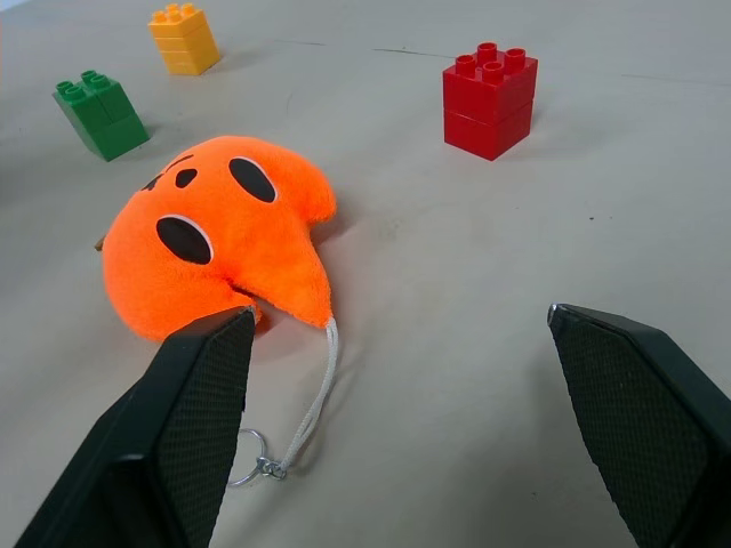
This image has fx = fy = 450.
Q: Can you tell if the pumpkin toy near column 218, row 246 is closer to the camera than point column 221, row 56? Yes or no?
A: yes
